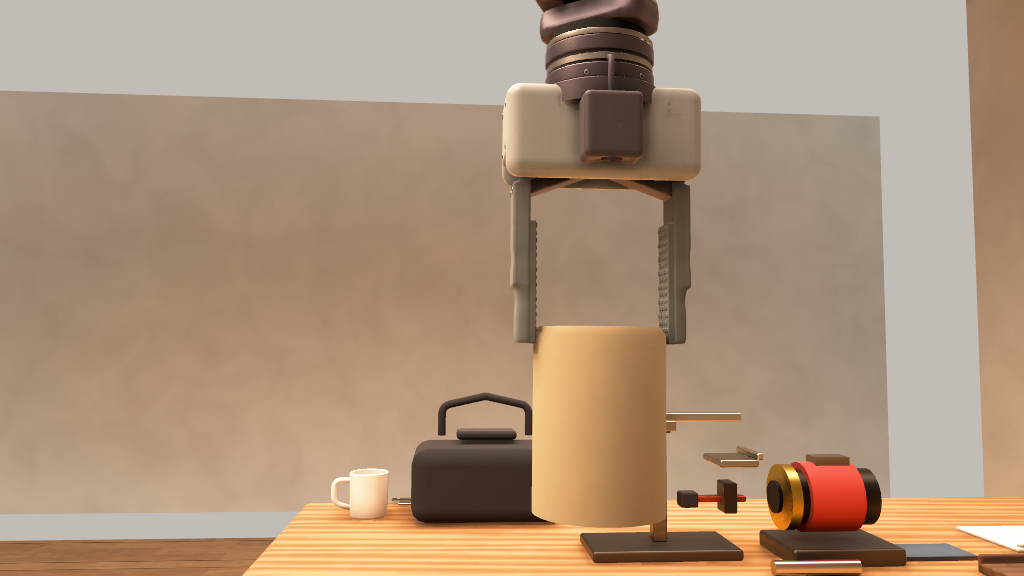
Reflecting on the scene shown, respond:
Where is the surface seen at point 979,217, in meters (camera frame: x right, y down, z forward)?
(2.086, -0.315, 3.492)

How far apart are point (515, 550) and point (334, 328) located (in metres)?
4.020

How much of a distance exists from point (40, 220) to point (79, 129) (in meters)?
0.639

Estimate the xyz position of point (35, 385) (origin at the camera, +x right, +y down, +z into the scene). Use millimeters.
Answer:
(-3019, 618, 4959)

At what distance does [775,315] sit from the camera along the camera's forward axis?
5361 millimetres

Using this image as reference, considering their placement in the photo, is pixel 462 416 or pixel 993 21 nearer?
pixel 993 21

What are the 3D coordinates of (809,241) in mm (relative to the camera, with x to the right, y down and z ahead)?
(2060, -322, 5418)

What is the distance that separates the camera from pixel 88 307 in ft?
16.462

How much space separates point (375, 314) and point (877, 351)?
3.439m

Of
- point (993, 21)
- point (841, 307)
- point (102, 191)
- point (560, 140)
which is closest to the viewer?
point (560, 140)

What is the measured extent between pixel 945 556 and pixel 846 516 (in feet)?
0.587

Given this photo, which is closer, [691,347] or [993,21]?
[993,21]

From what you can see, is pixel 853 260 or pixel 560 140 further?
pixel 853 260

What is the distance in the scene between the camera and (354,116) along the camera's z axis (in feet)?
17.183

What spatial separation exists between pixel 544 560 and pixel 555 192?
4.225 meters

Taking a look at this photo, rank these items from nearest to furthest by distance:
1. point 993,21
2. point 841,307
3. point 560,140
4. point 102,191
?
point 560,140
point 993,21
point 102,191
point 841,307

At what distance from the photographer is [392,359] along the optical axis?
16.869ft

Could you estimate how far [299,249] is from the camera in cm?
514.7

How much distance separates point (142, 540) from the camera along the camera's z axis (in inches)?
167.99

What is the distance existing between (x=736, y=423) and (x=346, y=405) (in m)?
2.606

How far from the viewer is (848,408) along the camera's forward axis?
5.354 meters

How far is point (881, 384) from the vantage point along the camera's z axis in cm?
538.4

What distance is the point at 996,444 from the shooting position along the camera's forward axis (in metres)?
3.366
